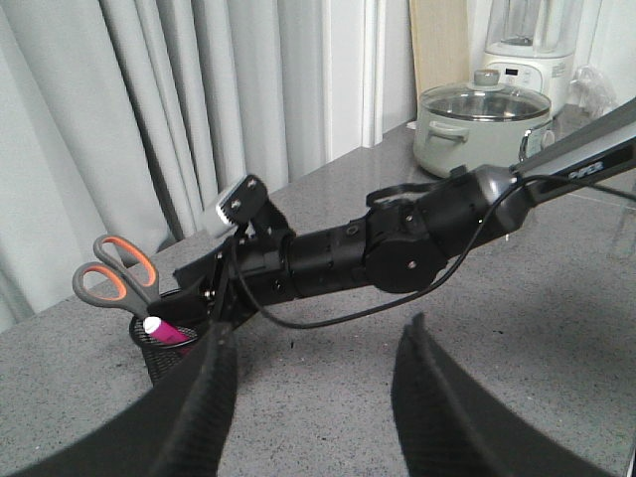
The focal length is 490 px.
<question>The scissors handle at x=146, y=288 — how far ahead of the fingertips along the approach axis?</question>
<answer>31.0cm</answer>
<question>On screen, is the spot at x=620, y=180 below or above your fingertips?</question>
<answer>above</answer>
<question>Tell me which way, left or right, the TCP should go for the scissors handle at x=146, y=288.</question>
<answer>left</answer>
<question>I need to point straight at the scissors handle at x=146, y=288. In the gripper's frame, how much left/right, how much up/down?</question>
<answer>left: 15.5cm; down: 14.9cm</answer>
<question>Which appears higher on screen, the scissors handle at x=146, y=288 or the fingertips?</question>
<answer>the scissors handle at x=146, y=288</answer>
